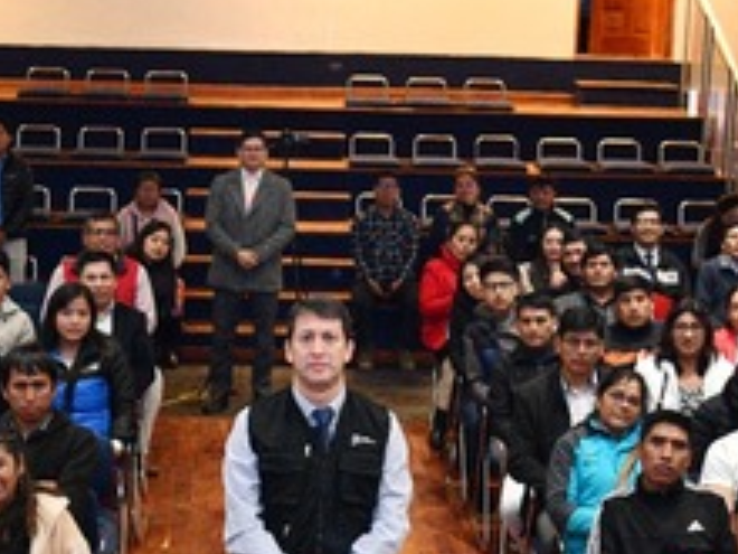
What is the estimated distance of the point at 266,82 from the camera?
17606 millimetres

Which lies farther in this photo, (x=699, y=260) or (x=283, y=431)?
(x=699, y=260)

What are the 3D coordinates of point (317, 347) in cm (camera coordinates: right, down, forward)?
(-15, 20, 571)

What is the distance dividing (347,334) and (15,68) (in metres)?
12.2

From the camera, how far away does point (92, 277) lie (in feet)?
31.0

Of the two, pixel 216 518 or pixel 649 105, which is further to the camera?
pixel 649 105

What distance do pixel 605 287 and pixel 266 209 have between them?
9.04ft

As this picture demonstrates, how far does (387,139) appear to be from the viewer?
51.7ft

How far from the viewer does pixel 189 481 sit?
10977mm

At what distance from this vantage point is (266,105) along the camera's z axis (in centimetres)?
1621

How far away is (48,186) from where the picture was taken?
15212 millimetres

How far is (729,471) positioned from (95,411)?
9.74 ft

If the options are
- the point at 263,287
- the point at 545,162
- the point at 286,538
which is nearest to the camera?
the point at 286,538

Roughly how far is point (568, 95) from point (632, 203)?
231 centimetres

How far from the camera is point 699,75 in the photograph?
1657 centimetres

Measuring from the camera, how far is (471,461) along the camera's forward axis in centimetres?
1068

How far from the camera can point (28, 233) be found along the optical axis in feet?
48.0

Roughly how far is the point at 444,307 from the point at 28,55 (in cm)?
696

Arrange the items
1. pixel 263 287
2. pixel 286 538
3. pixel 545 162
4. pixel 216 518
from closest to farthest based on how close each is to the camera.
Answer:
1. pixel 286 538
2. pixel 216 518
3. pixel 263 287
4. pixel 545 162

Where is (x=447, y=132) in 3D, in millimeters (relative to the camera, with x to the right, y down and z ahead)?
(636, -1168, 16098)

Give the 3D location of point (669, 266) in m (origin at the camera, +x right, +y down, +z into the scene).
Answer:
(1.84, -0.06, 12.23)

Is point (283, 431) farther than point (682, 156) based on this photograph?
No

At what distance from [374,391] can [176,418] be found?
157 cm
